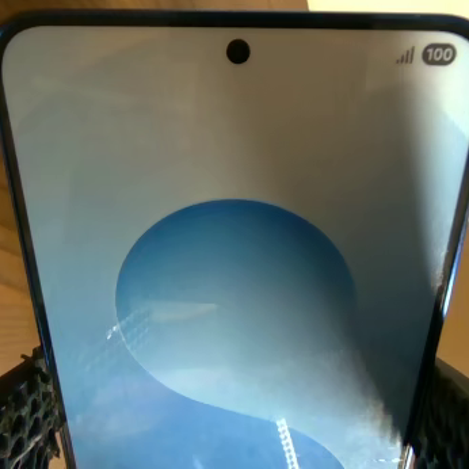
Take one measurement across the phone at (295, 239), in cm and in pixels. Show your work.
Real span ≈ 7.5 cm
Edges: (21, 239), (461, 239)
Apparent span = 461 − 21 = 440 px
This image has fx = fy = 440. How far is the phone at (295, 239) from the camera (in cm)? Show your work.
Depth = focal length × real span / apparent span = 440 × 7.5 / 440 = 7.5 cm
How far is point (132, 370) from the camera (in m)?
0.086
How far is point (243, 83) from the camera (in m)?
0.065
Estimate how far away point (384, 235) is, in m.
0.073
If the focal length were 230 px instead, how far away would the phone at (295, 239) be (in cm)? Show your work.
Depth = focal length × real span / apparent span = 230 × 7.5 / 440 = 3.9 cm
